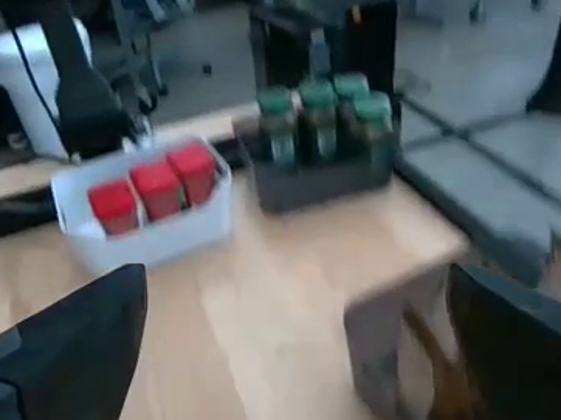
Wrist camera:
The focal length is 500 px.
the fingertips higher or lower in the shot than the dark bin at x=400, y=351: higher
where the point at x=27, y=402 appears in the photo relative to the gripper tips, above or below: below
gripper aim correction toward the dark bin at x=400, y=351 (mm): 99 right; 172 down
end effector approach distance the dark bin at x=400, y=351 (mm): 200
